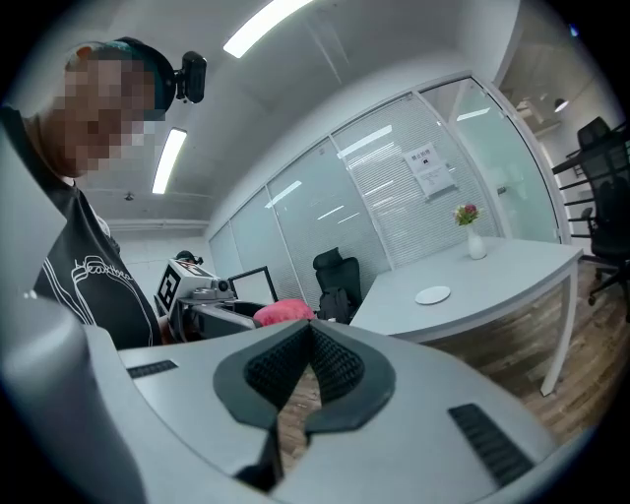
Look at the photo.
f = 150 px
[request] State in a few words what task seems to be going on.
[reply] Possibly handling a pink item with grippers
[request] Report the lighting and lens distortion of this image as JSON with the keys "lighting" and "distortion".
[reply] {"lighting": "bright indoor light from ceiling fixtures", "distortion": "strong fisheye curvature with dark corners"}
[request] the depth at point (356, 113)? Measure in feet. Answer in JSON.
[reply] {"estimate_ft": 4.3}
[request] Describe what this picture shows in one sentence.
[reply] A wide-angle view over a gripper's dark, textured jaws shows an office with a person in a dark top on the left, a white table holding a plate and a vase of flowers, office chairs, and glass partitions.
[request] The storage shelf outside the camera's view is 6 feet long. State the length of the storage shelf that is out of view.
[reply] The storage shelf is 6 feet long.
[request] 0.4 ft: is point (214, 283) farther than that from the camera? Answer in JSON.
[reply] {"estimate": true}
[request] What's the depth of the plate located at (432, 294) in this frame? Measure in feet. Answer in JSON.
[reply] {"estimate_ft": 1.7}
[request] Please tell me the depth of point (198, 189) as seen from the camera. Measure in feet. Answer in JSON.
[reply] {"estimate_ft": 9.4}
